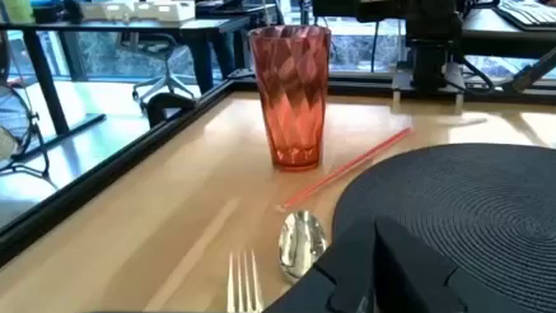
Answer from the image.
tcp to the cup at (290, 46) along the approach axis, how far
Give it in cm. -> About 36.4 centimeters.
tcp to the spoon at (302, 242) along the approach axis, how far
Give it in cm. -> About 21.5 centimeters.
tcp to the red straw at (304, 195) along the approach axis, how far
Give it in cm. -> About 33.2 centimeters.
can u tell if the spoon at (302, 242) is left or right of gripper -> Left, no doubt.
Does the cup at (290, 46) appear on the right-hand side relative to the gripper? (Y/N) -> N
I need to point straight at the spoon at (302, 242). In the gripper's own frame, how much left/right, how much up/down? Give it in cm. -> Go 3.5 centimeters left and 13.1 centimeters down.
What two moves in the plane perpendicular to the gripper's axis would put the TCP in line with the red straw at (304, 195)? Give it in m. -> Move 0.040 meters left and 0.139 meters down.
